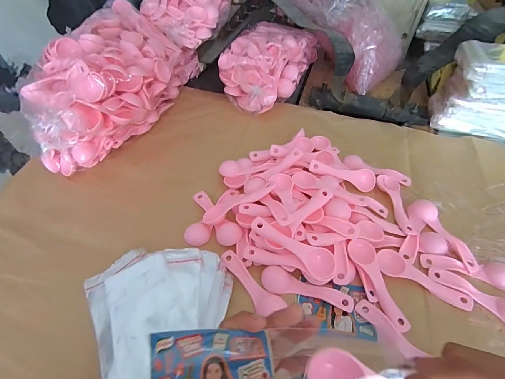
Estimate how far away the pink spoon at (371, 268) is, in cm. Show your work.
Opposite edges: (354, 239), (409, 329)
Real size across the view ~ 12.9 cm
Size in pixels = sqrt((409 - 354)**2 + (329 - 239)**2) = 105 px
Focal length ~ 280 px
Depth = focal length * real size / size in pixels = 280 * 12.9 / 105 = 34.4 cm
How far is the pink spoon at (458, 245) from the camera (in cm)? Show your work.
Opposite edges: (410, 204), (479, 269)
Real size across the view ~ 12.9 cm
Size in pixels = sqrt((479 - 410)**2 + (269 - 204)**2) = 95 px
Depth = focal length * real size / size in pixels = 280 * 12.9 / 95 = 38.0 cm
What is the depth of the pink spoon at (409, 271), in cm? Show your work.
Opposite edges: (377, 254), (470, 310)
Real size across the view ~ 13.5 cm
Size in pixels = sqrt((470 - 377)**2 + (310 - 254)**2) = 109 px
Depth = focal length * real size / size in pixels = 280 * 13.5 / 109 = 34.7 cm
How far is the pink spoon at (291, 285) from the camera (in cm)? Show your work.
Opposite edges: (261, 276), (353, 299)
Real size across the view ~ 11.7 cm
Size in pixels = sqrt((353 - 261)**2 + (299 - 276)**2) = 95 px
Depth = focal length * real size / size in pixels = 280 * 11.7 / 95 = 34.5 cm
